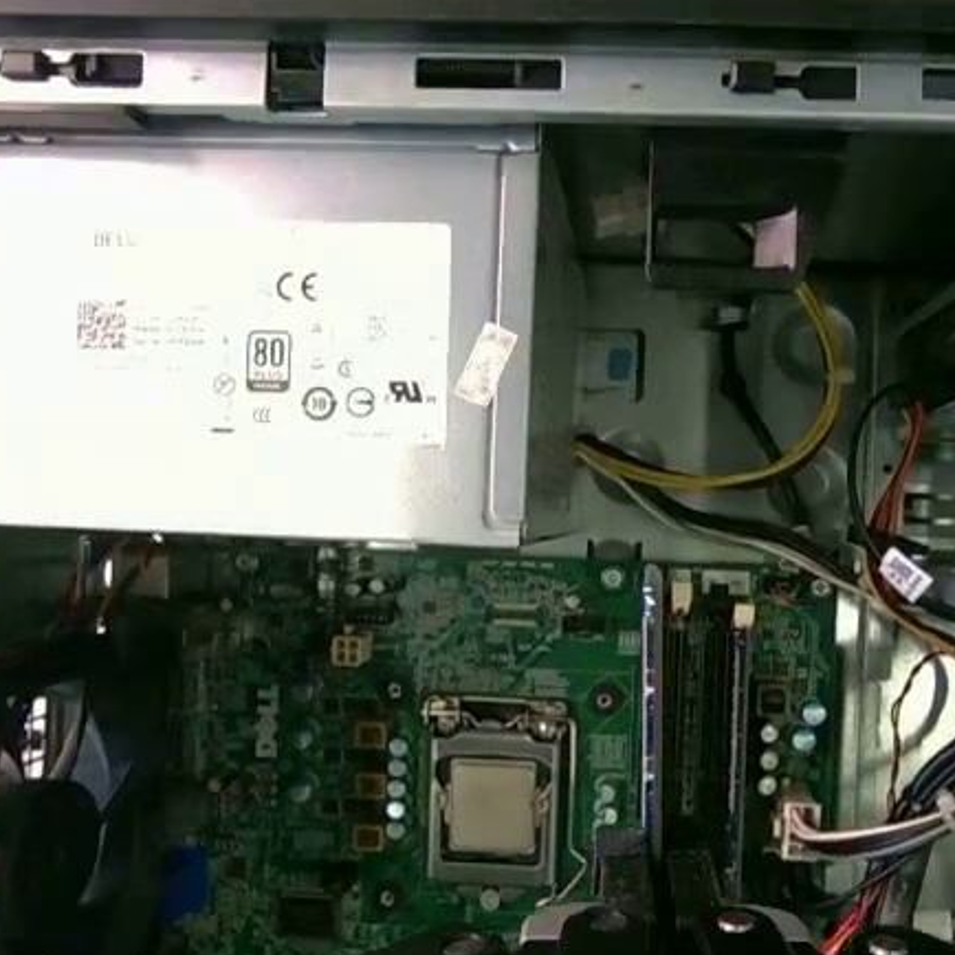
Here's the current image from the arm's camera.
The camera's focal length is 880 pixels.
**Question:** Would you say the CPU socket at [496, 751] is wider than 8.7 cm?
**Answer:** no

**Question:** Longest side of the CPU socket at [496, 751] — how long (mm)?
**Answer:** 64

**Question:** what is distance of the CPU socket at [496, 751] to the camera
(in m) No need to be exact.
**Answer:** 0.30

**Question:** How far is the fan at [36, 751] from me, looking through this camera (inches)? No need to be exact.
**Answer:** 9

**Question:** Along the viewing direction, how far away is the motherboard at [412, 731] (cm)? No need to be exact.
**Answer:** 31

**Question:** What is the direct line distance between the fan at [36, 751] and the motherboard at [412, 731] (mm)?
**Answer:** 118

